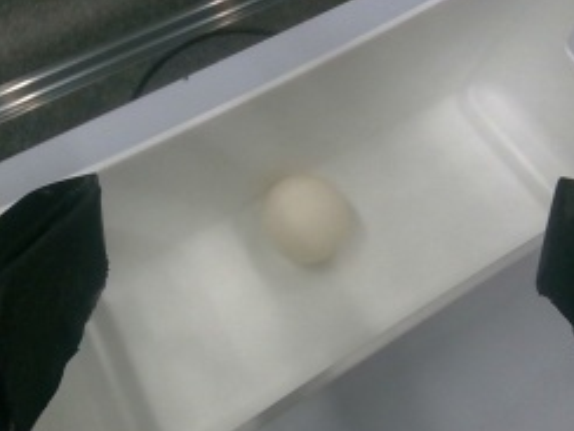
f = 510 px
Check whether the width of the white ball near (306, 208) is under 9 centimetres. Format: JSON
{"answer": true}

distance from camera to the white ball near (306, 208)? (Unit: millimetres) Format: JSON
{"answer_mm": 255}

